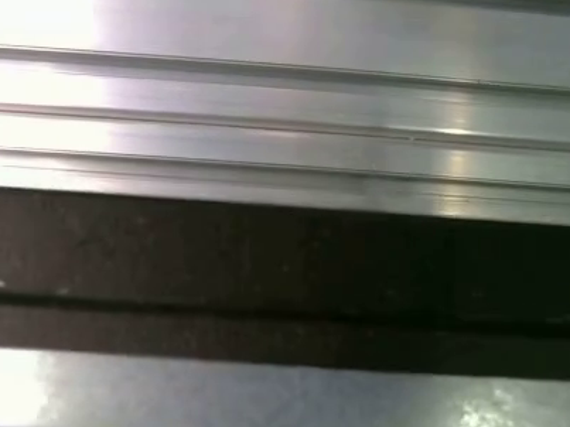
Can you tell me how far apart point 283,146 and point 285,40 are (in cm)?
4.2

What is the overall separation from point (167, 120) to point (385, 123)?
0.290ft

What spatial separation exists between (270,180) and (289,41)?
0.183 ft

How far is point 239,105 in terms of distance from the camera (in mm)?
229

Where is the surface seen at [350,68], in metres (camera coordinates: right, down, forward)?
(0.026, -0.058, 0.230)

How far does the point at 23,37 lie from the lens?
0.222 metres

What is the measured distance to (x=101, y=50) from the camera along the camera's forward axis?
0.224m

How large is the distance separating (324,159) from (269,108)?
0.030 metres

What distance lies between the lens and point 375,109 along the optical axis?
9.15 inches

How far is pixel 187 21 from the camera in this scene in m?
0.226

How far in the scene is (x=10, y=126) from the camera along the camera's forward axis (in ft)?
0.728

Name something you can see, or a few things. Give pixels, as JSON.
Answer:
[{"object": "case wall", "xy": [276, 392]}]

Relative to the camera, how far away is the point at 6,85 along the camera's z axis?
0.728 feet

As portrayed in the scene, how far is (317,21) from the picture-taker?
0.753 feet

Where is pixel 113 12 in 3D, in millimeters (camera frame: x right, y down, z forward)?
(-68, -80, 224)
